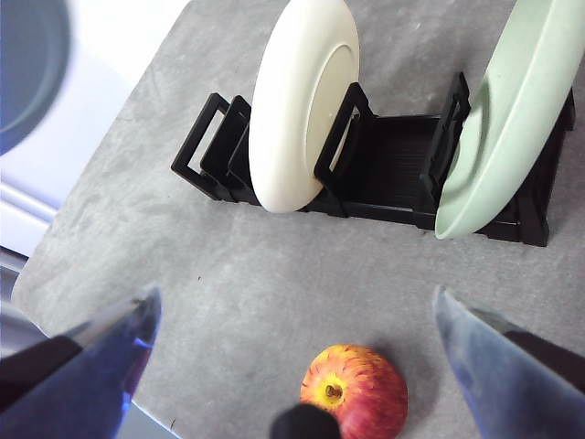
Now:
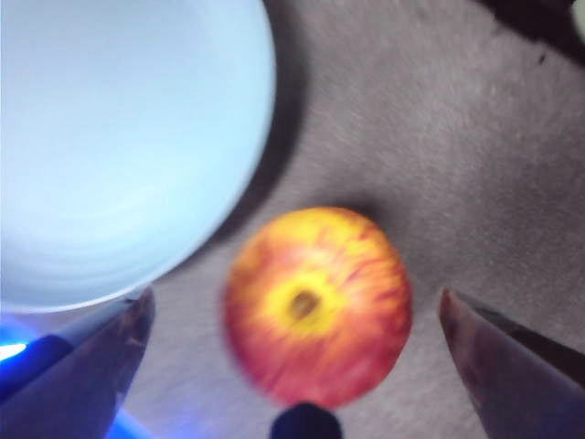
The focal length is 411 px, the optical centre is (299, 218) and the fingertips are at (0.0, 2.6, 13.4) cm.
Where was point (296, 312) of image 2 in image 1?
[327, 395]
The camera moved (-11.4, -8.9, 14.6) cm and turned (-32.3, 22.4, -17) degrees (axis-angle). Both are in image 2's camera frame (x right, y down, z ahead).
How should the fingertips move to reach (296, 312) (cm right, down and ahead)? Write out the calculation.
In image 1: (327, 395)
Lens distortion: small
With the camera's turn undone = (327, 395) rotated by (32.3, -22.4, 17) degrees = (144, 132)
Disparity in y = 132 - 312 = -180 px
Pixels from centre = 132 - 218 = -86 px
Depth = (focal length × move down - pixels from centre × move ahead) / disparity = (411 × (-8.9) - (-86) × 14.6) / (-180) = (-3657.9 - (-1255.6)) / (-180) = -2402.3 / (-180) = 13.3 cm
Right of the camera = (x - centre x) × depth / focal length = (296 - 299) × 13.3 / 411 = -0.1 cm
Down from the camera = (y - centre y) × depth / focal length = (312 - 218) × 13.3 / 411 = 3.0 cm
From the fingertips = (right, down, depth) - fingertips = (-0.1, 3.0, 13.3) - (0.0, 2.6, 13.4) = (-0.1, 0.4, -0.1) cm
Between the fingers? yes
